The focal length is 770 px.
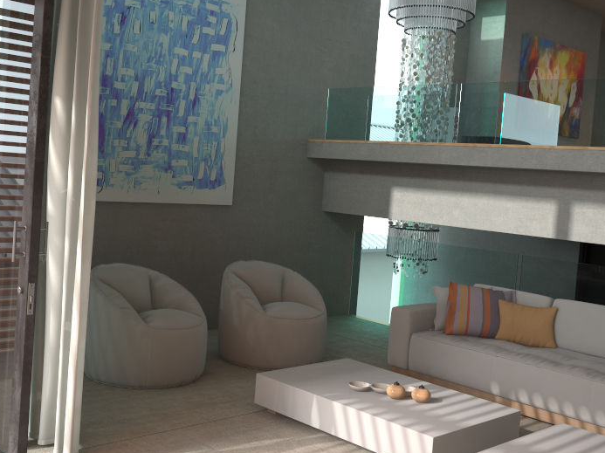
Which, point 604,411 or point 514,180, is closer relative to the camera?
point 604,411

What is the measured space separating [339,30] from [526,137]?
2.73m

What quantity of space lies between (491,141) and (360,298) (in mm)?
2671

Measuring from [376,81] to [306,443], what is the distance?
5.52 metres

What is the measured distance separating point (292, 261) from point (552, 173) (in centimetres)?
293

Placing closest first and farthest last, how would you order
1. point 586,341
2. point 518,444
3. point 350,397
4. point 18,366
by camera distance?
point 18,366 < point 518,444 < point 350,397 < point 586,341

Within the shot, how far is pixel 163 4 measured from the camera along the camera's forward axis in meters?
6.81

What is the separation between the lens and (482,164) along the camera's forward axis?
6739 mm

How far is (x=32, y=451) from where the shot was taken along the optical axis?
4.16 meters

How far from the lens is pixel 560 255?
27.3 ft

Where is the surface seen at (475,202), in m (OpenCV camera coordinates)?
(1.59, -0.23, 7.13)

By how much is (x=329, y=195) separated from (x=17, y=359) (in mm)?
5163

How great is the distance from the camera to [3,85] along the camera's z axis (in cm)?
387

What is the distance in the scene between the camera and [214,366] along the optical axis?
6.23 m

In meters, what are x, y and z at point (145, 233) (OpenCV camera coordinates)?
(-1.42, 0.06, 6.97)

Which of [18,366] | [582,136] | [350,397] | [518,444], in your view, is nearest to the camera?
[18,366]

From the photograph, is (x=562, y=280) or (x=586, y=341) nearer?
(x=586, y=341)

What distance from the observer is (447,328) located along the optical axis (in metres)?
6.14

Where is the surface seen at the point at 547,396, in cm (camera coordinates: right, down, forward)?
(167, 116, 530)

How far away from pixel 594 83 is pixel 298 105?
3.06 metres

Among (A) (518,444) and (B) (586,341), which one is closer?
(A) (518,444)

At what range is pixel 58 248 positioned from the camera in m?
4.11

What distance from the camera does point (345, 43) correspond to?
8528 millimetres
